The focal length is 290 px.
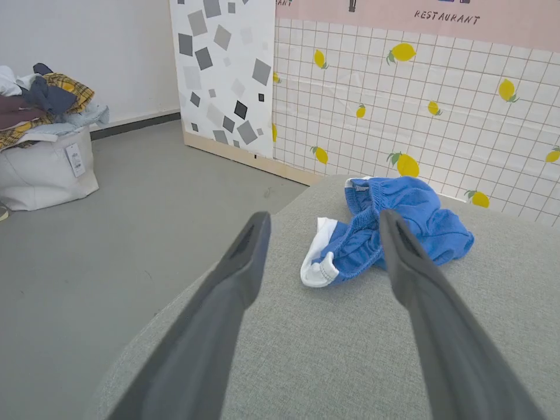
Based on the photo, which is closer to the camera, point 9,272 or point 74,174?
point 9,272

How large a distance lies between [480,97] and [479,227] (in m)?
0.586

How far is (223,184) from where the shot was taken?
4.145ft

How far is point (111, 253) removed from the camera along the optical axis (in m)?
0.907

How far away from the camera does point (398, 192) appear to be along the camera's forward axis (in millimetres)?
325

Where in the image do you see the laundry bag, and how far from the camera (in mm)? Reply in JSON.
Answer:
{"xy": [34, 170], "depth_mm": 1012}

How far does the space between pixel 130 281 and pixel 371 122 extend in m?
0.885

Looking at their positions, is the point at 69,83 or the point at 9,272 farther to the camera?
the point at 69,83

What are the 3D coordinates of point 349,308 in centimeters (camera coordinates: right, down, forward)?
(6.7, 9.6, 27.7)

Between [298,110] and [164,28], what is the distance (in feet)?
3.542

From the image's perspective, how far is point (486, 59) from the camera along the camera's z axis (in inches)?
27.73

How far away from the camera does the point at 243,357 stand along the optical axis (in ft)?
0.809

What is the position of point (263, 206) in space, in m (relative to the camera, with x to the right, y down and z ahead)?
(-0.062, -0.017, 1.116)

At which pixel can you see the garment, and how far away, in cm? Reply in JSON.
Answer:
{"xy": [437, 227], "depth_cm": 29.7}

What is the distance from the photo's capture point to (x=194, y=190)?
4.001ft

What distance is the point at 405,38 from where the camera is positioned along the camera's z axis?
79.0cm

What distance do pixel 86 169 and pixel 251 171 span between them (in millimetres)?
636

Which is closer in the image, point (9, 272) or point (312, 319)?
point (312, 319)

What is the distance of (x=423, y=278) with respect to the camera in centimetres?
8.4
